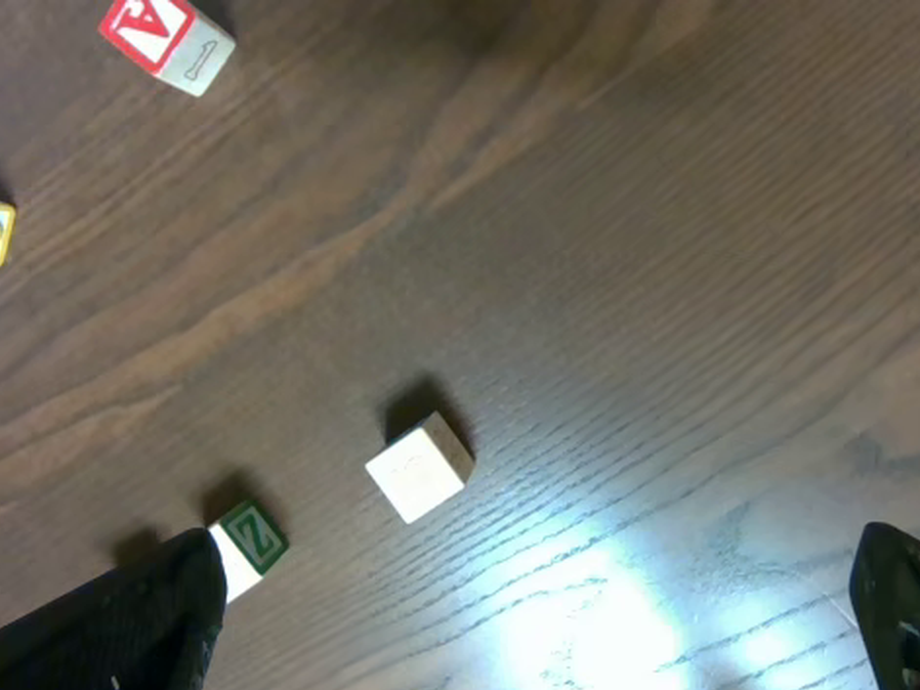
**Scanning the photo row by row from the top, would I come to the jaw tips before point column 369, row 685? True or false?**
True.

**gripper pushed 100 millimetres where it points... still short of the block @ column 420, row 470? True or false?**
True.

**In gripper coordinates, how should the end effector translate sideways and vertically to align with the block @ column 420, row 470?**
Left: 43 millimetres and down: 78 millimetres.

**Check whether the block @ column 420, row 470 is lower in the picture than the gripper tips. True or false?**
False.

